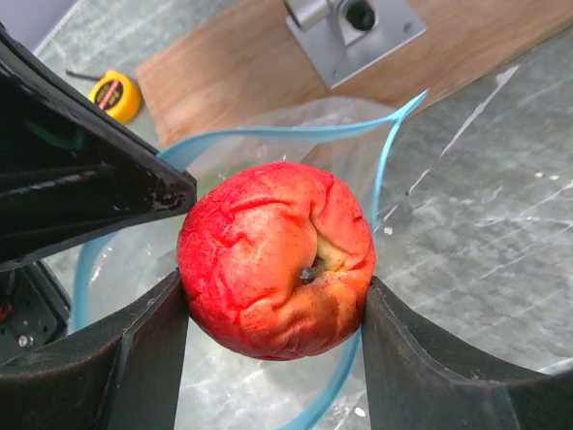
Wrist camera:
The estimated width of the food at 275,247 is 60 mm.
